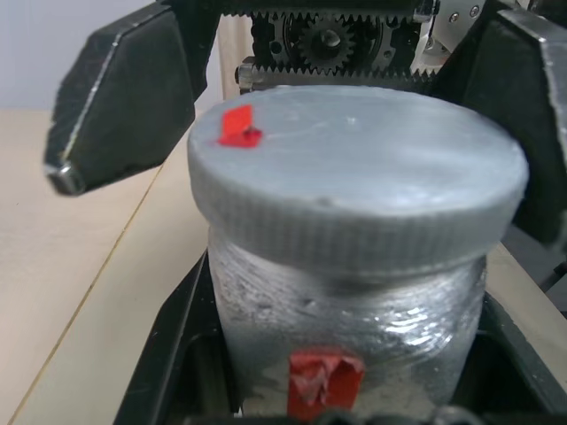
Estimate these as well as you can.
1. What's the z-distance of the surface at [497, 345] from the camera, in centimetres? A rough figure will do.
~6 centimetres
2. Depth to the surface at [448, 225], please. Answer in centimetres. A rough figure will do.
~5 centimetres
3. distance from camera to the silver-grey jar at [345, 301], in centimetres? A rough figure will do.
~5 centimetres
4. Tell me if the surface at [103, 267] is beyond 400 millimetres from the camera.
no
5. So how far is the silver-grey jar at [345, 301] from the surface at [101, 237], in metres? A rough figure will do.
~0.35 metres
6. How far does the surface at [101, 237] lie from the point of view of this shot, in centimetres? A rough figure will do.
~35 centimetres
